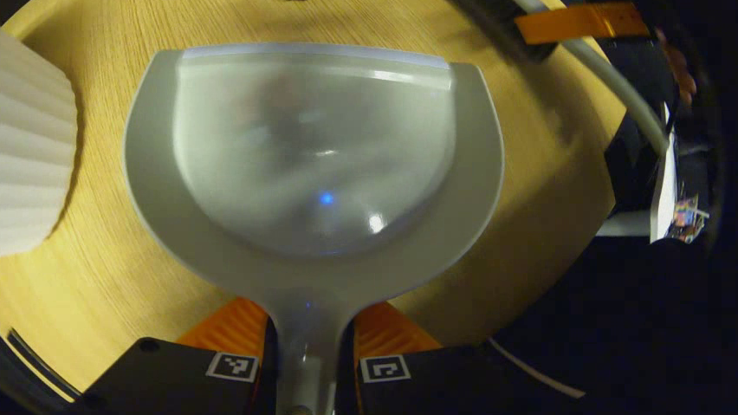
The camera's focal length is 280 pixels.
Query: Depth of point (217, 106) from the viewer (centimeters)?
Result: 14.3 cm
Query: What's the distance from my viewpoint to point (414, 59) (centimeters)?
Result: 15.7 cm
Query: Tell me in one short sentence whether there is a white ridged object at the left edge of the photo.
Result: Yes, a white ridged object is at the left edge.
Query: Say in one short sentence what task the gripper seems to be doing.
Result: The gripper seems to be holding a dustpan by its handle over a table.
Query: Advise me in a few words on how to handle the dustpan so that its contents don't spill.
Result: Grip the handle firmly and keep it level.
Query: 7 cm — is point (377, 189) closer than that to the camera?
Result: no
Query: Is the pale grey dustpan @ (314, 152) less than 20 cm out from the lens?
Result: yes
